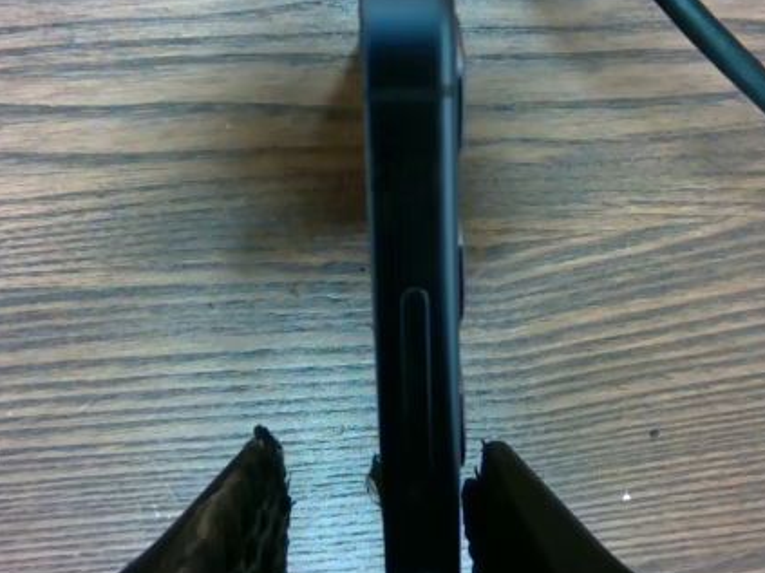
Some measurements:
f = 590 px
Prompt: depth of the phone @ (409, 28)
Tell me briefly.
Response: It's roughly 0.064 m from the lens.

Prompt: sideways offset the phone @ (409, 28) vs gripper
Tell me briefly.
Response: About 0.002 m right.

